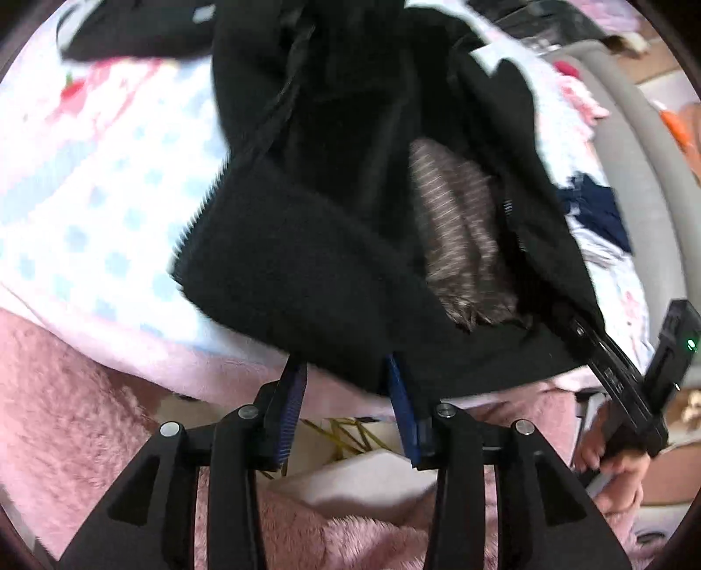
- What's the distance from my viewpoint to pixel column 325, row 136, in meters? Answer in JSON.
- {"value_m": 0.143}
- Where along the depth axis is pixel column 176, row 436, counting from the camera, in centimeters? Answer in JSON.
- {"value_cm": 6.2}
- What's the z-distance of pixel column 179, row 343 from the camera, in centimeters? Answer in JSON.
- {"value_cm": 13.6}
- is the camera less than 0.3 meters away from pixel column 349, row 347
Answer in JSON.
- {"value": true}
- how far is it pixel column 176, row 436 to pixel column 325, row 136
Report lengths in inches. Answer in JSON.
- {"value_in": 6.5}
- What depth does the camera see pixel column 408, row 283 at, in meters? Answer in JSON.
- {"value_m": 0.135}
